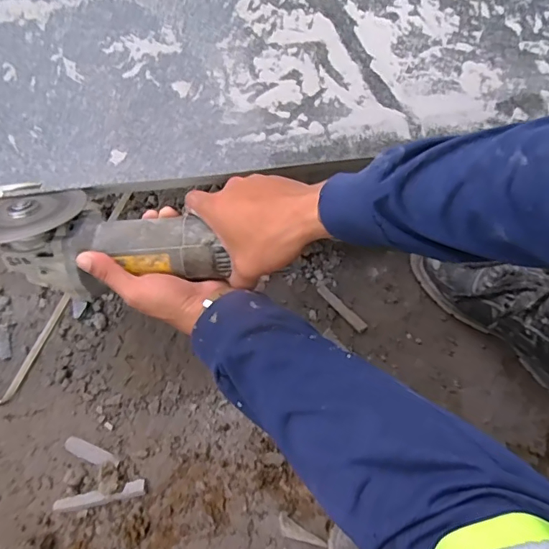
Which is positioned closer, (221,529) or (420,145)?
(420,145)

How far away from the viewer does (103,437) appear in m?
0.60

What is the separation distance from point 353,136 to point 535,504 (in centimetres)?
33.3

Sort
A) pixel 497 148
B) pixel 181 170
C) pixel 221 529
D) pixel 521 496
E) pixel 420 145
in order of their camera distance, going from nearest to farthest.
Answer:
pixel 521 496 → pixel 497 148 → pixel 420 145 → pixel 181 170 → pixel 221 529

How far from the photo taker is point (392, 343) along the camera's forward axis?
25.05 inches

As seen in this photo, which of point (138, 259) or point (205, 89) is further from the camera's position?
point (205, 89)

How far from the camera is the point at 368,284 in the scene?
25.79 inches

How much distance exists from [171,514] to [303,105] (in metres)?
0.48

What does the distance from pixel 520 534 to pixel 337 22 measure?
0.47 m

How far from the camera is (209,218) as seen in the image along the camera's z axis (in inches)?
16.10

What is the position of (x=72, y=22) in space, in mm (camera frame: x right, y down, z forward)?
(-207, -258, 501)

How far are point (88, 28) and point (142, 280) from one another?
11.14 inches

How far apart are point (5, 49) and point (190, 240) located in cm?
29.0

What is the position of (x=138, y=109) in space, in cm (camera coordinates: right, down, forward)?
(-13.2, -15.9, 47.4)

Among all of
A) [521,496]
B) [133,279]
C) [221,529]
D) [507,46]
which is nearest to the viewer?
[521,496]

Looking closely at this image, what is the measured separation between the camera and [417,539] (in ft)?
0.92

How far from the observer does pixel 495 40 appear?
20.00 inches

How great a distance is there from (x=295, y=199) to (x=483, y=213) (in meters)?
0.13

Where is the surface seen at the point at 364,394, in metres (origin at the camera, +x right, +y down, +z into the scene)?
(0.059, 0.079, 0.326)

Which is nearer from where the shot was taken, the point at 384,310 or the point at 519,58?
the point at 519,58

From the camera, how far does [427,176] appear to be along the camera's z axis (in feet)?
1.06

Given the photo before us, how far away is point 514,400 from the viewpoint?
2.042 feet

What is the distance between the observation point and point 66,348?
0.62 meters
